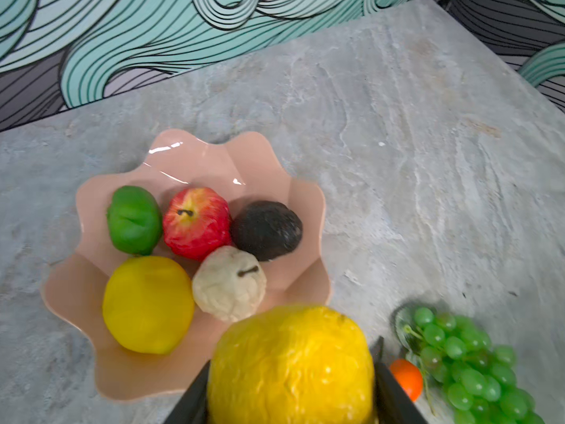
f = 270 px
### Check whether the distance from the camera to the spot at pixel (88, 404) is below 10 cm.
no

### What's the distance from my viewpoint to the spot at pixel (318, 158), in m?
Roughly 0.374 m from the viewpoint.

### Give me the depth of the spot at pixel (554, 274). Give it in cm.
I'd estimate 31.1 cm.

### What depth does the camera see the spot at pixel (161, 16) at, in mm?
Close to 396 mm.

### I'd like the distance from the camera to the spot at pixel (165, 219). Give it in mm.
About 259 mm.

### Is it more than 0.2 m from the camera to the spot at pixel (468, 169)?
yes

